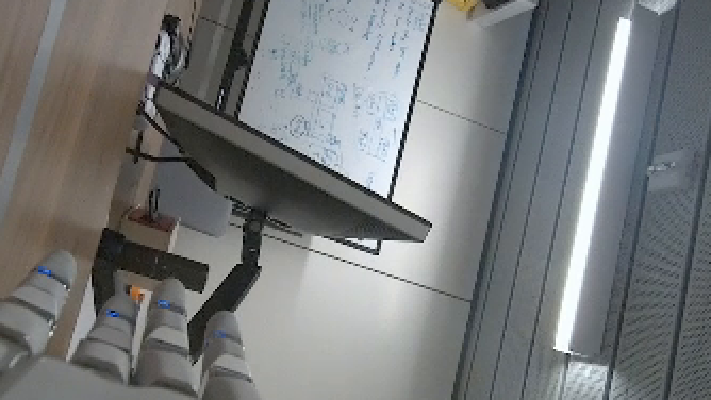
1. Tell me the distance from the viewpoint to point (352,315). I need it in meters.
2.351 meters.
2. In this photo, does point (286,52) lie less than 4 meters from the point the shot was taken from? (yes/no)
Yes.
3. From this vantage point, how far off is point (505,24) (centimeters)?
289.8 centimeters.
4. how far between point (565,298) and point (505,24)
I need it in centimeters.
158.6 centimeters.
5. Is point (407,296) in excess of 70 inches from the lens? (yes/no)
Yes.
